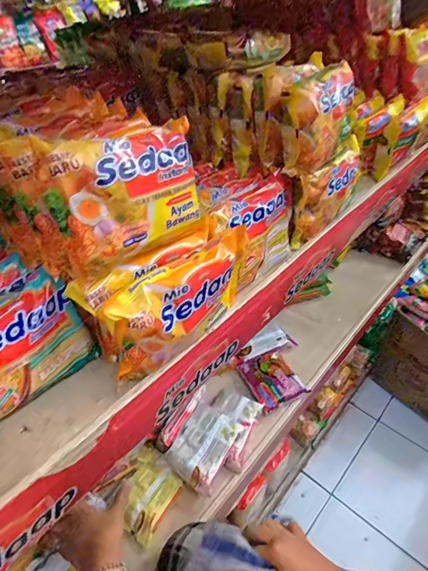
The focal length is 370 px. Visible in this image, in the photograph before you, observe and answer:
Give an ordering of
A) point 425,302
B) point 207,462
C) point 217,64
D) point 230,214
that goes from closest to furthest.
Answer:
point 230,214 → point 217,64 → point 207,462 → point 425,302

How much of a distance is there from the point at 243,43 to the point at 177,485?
25.92 inches

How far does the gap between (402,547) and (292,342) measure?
2.145 feet

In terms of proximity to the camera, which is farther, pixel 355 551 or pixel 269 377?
pixel 355 551

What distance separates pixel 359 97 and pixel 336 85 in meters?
0.326

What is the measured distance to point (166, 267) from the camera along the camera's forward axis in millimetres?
309

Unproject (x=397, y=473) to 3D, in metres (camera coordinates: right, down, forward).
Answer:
(0.578, 0.593, 1.170)

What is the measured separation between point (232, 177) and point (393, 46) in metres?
0.410

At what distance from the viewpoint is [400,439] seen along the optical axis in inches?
47.79

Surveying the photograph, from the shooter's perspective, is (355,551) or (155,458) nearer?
(155,458)

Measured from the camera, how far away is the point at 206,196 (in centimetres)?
40.8

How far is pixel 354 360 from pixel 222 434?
748mm

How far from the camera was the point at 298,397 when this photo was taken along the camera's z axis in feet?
2.457

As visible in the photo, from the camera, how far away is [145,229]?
30.0 cm

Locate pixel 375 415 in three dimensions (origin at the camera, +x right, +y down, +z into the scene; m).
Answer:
(0.552, 0.444, 1.270)

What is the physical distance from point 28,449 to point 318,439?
985mm

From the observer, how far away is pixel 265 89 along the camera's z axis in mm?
409

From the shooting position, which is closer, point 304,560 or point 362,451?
point 304,560

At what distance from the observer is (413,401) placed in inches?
51.56

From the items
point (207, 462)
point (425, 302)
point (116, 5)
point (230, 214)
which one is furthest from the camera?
point (116, 5)

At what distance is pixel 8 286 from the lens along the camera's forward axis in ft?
1.084

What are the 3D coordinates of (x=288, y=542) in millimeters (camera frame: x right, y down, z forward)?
(85, 293, 424)

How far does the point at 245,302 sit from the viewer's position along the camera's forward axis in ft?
1.343
